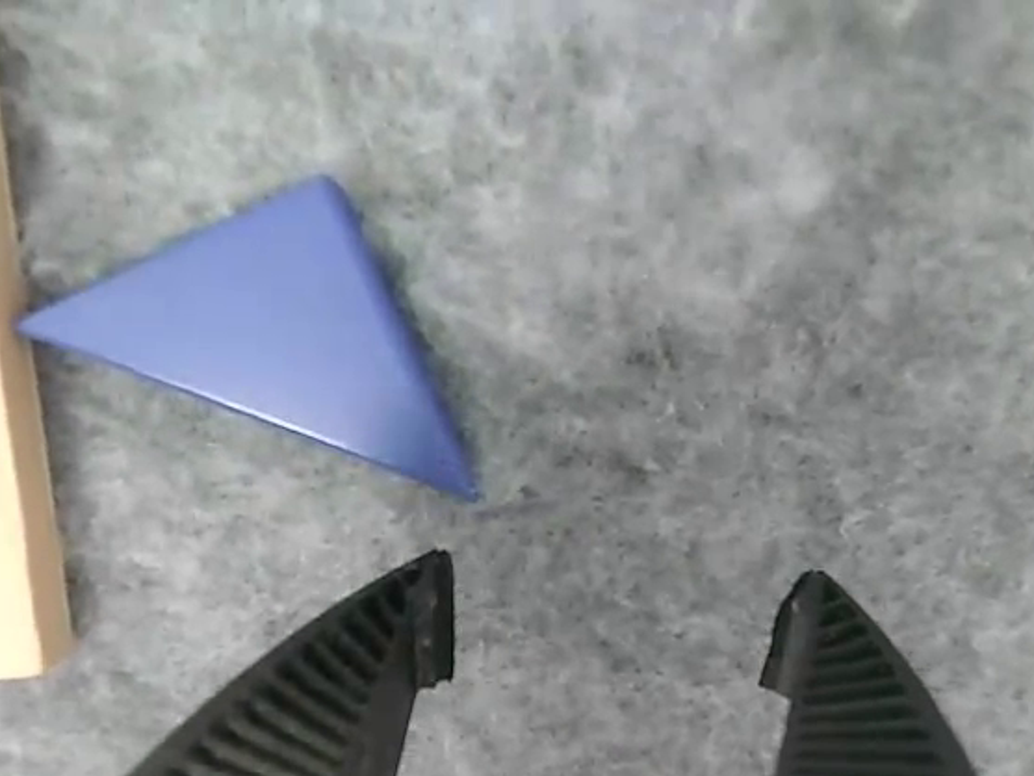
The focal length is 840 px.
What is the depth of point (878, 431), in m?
0.129
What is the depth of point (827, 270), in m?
0.125
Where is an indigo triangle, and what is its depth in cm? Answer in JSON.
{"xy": [258, 335], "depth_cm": 11.7}
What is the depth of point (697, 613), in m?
0.134
